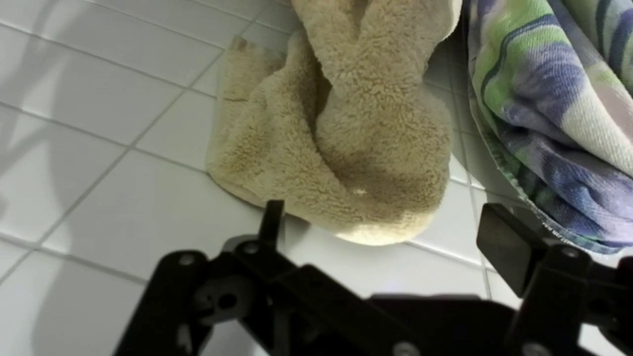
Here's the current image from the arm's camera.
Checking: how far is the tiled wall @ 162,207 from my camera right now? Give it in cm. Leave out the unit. 19.1
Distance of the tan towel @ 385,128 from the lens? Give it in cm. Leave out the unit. 17.5
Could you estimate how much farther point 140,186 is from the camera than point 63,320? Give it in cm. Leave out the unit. 5.4
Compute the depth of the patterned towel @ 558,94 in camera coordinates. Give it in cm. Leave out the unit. 22.0
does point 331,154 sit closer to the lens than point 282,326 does nope
